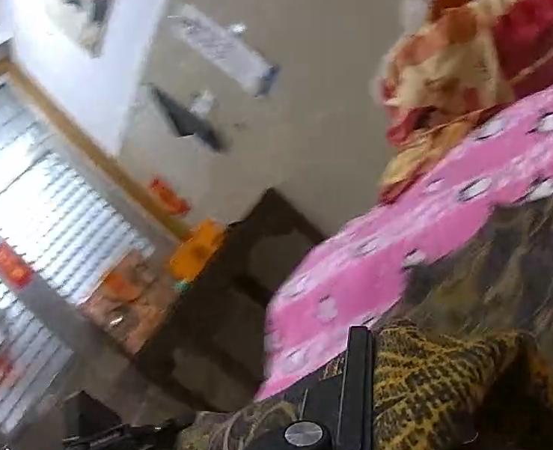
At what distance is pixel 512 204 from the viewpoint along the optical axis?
38.4 centimetres

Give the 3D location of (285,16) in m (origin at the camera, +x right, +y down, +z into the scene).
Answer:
(0.011, -0.739, 1.533)

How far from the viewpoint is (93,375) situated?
7.059 feet

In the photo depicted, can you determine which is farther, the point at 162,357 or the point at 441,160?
the point at 162,357

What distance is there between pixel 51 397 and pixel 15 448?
1.166ft

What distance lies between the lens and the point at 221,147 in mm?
2116

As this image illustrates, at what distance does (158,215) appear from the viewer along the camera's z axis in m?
2.583

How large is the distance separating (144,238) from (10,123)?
116.0 cm

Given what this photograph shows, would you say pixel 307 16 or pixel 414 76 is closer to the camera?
pixel 414 76

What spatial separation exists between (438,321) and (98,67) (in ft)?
7.646

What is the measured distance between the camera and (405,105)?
85.5cm

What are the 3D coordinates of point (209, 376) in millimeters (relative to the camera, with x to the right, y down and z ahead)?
(-343, 726, 2153)

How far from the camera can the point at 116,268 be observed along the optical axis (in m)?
2.344

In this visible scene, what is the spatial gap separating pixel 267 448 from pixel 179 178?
7.908 ft

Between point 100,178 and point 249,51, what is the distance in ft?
4.308

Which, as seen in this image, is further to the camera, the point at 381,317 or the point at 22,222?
the point at 22,222

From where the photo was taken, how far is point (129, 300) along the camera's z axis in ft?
7.543

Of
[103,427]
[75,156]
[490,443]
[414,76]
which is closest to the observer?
[490,443]

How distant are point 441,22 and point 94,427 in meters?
0.896

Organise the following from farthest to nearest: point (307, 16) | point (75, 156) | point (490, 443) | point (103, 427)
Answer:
1. point (75, 156)
2. point (307, 16)
3. point (103, 427)
4. point (490, 443)

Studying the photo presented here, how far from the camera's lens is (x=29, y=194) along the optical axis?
2385 mm

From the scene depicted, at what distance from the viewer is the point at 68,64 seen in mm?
2351

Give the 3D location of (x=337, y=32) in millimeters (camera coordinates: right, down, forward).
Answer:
(192, -653, 1468)
